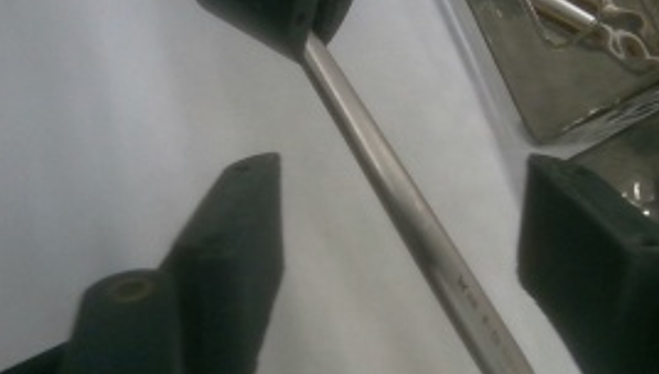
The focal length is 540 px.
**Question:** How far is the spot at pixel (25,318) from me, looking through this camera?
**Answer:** About 0.125 meters.

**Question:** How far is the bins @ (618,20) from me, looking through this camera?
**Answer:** About 0.215 meters.

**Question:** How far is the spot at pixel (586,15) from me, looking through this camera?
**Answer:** About 0.225 meters.

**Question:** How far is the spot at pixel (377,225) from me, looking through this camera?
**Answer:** About 0.189 meters.

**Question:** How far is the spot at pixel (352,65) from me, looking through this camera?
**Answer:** About 0.214 meters.

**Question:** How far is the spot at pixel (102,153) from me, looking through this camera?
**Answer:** About 0.148 meters.

